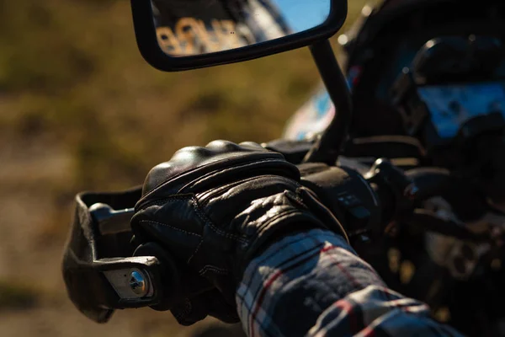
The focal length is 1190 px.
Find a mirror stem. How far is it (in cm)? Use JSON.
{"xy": [340, 101], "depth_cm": 89.8}
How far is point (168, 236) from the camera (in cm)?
73.8
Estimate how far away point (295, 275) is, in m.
0.690
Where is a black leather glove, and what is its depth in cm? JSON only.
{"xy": [224, 215], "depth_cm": 71.9}
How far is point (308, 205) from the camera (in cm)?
73.6
